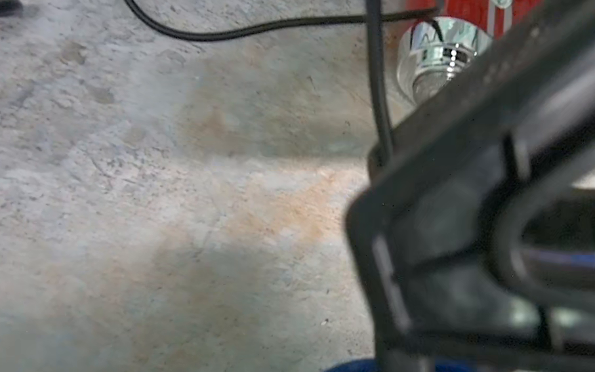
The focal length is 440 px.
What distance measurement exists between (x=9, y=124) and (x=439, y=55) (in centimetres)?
12.2

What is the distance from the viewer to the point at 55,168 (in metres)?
0.14

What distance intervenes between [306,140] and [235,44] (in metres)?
0.04

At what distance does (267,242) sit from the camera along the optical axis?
143 millimetres

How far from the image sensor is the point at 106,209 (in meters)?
0.14

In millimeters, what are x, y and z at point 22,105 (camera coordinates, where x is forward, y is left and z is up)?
(143, 70, 18)

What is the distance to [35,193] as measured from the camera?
137 mm

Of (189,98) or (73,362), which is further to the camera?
(189,98)

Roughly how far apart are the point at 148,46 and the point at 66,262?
0.211 feet

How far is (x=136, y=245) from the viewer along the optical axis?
0.448ft

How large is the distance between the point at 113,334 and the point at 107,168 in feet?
0.14

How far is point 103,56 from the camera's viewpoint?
0.15 meters

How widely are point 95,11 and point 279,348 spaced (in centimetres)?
10.7

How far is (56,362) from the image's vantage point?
0.12 meters

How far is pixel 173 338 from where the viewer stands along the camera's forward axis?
0.13 meters

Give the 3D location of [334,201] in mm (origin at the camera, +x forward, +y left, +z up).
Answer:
(151, -13, -5)

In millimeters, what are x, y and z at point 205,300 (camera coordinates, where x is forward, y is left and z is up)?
(135, 25, -32)

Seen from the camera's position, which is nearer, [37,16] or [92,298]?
[92,298]

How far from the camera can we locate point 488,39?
0.14 m

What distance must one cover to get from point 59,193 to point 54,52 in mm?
38
